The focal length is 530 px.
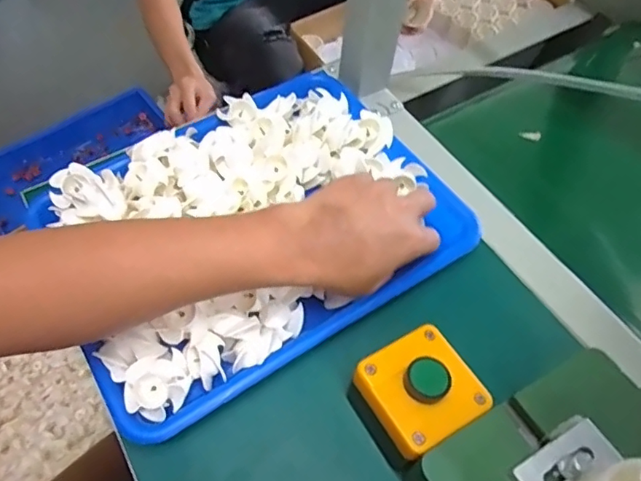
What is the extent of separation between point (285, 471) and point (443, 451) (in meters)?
0.115

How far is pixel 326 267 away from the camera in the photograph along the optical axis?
1.121 feet

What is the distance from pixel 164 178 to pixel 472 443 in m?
0.310

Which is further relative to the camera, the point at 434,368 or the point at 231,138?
the point at 231,138

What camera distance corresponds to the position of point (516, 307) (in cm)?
46.2

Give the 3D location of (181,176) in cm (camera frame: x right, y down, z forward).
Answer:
(-12.3, -5.6, 45.3)

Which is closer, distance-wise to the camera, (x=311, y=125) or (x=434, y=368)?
(x=434, y=368)

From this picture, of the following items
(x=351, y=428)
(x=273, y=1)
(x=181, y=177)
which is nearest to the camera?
(x=351, y=428)

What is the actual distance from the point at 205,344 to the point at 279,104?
0.253m

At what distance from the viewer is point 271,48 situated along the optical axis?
1.035 metres

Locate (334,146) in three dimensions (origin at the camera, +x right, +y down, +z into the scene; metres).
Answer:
(0.012, -0.087, 0.492)

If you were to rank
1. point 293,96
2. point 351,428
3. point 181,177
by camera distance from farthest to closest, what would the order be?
point 293,96 > point 181,177 > point 351,428

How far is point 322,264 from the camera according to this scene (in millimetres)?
340

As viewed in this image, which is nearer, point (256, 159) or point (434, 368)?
point (434, 368)

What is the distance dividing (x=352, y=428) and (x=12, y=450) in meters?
0.776

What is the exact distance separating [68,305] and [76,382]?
0.771 metres

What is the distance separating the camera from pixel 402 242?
1.245ft

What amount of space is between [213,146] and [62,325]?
0.218m

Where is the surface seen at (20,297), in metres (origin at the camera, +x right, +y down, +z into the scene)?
(-0.175, 0.033, 0.290)

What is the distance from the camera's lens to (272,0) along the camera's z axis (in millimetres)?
1343

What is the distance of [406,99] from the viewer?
2.264ft

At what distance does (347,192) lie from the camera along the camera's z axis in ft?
1.251

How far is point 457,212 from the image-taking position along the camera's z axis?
47.2cm
